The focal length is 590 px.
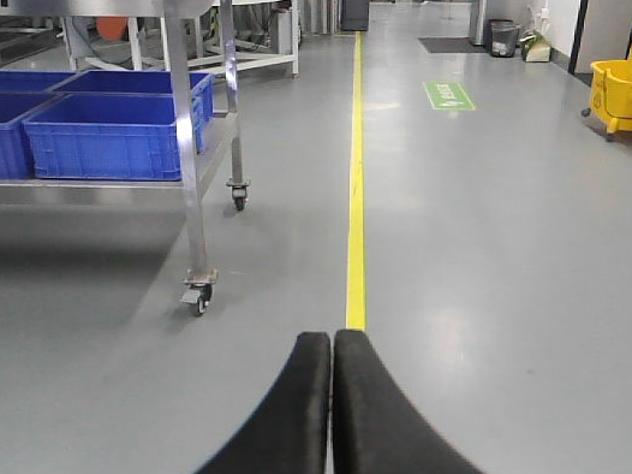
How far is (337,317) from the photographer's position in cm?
174.8

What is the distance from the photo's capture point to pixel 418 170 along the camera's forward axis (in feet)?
9.248

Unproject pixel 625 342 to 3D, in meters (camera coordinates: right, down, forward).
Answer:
(0.852, 0.290, 1.640)

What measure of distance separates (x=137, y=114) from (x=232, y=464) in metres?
1.975

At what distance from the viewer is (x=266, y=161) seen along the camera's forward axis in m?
2.907

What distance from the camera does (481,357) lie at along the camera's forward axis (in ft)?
5.183

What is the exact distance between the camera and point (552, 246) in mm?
2139

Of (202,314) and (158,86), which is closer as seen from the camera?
(202,314)

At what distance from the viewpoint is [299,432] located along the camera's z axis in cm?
8.0

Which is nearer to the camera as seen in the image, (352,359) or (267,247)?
(352,359)

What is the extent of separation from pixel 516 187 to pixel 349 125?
1.154m

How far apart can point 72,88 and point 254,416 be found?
2.222m

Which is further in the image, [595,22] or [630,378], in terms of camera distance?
[595,22]

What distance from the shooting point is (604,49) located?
4.599m

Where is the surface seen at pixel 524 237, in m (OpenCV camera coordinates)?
(0.775, 0.003, 2.205)

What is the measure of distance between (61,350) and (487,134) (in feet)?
8.229

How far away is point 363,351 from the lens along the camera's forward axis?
4.22 inches

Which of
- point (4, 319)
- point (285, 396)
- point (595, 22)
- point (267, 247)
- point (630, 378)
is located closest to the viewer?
point (285, 396)

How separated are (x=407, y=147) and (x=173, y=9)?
1.911m

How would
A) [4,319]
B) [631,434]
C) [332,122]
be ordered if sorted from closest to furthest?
1. [631,434]
2. [4,319]
3. [332,122]

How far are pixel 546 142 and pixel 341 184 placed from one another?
1.275 metres

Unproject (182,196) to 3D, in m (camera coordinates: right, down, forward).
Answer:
(-0.368, -0.110, 1.639)

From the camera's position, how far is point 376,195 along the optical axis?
2543mm
